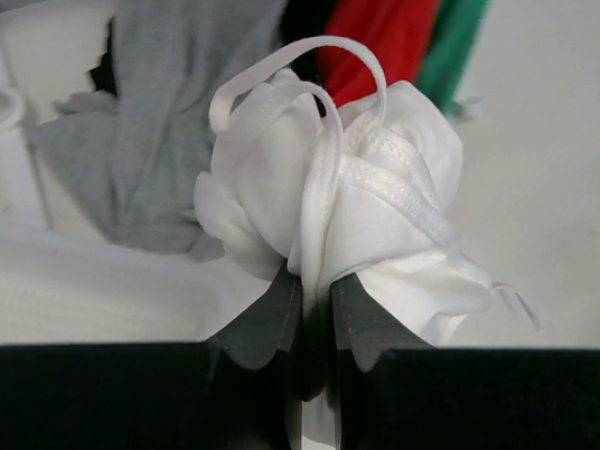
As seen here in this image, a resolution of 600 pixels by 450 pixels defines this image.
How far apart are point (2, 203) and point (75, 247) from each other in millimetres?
184

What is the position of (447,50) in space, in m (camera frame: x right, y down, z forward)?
(0.129, -0.152, 0.373)

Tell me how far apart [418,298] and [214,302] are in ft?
0.952

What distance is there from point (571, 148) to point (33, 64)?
0.670m

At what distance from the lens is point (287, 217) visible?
0.407 ft

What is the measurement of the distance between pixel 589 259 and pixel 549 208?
73 millimetres

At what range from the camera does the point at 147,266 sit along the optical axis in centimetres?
37.9

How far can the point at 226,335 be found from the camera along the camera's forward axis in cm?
8.4

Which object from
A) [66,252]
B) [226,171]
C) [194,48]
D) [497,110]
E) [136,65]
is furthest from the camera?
[497,110]

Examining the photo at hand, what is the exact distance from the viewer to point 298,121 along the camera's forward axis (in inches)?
5.13

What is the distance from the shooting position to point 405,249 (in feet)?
0.386

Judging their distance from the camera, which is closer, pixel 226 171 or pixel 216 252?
pixel 226 171

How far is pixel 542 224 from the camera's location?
19.78 inches

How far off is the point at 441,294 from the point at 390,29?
10.80 inches

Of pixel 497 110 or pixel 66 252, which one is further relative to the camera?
pixel 497 110

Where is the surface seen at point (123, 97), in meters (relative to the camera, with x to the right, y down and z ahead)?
(-0.184, -0.133, 0.465)

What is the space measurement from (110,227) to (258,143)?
0.398 meters

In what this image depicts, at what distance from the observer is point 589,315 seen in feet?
1.567

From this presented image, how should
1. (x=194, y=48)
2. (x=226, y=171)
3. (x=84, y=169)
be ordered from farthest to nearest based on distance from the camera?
(x=84, y=169)
(x=194, y=48)
(x=226, y=171)

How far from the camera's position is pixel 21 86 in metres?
0.532

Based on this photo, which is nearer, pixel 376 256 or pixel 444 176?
pixel 376 256

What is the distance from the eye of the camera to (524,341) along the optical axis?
1.542 ft

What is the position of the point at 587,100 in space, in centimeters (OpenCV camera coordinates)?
(37.4, -16.3, 54.3)
